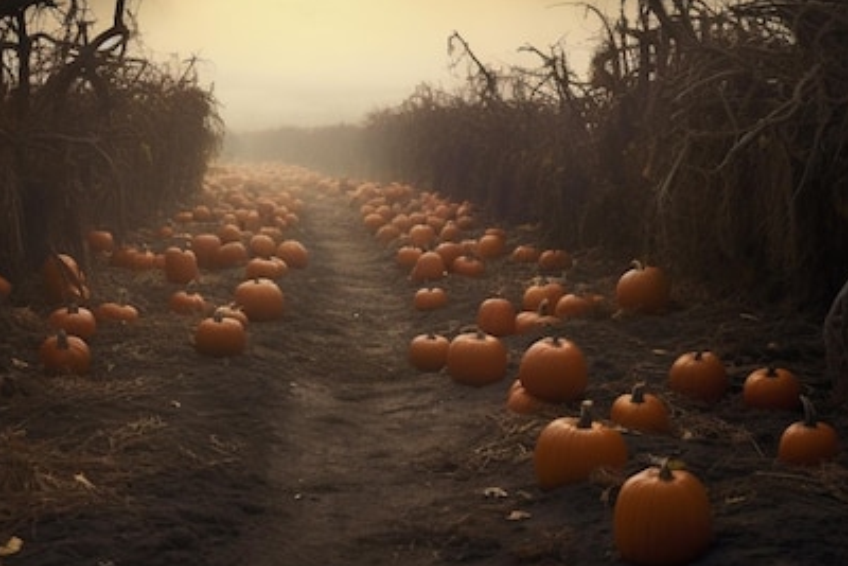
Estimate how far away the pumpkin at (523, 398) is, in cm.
696.1
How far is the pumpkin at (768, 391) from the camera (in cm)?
619.9
